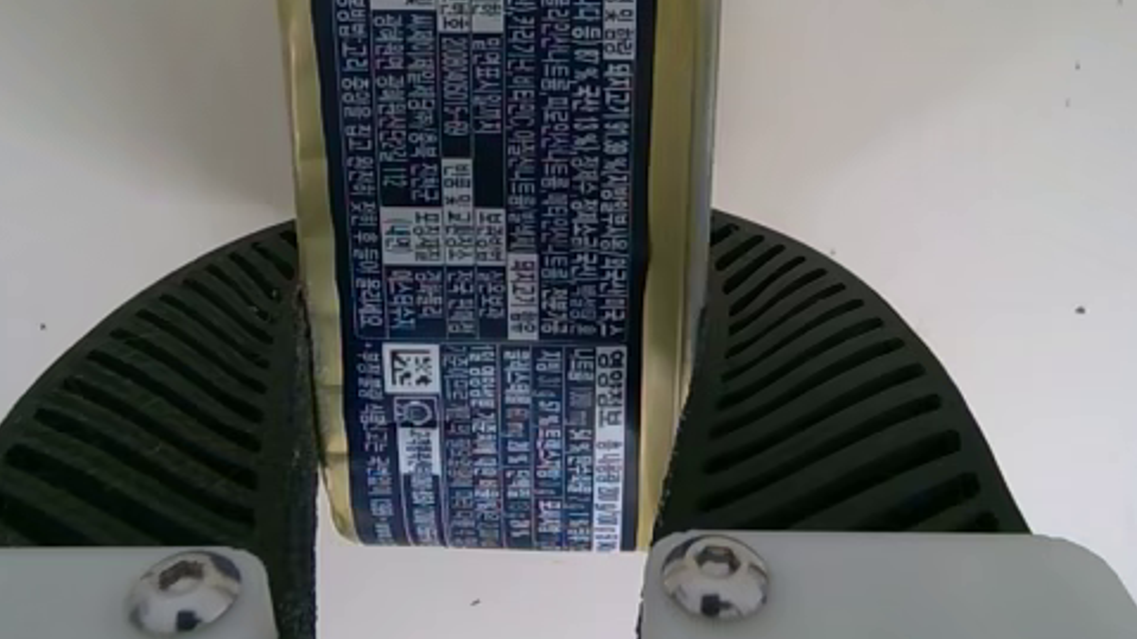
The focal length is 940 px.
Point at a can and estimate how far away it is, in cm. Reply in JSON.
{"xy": [494, 172], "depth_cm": 10.4}
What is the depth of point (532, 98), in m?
0.102
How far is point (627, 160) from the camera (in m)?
0.103
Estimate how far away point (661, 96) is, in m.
0.102
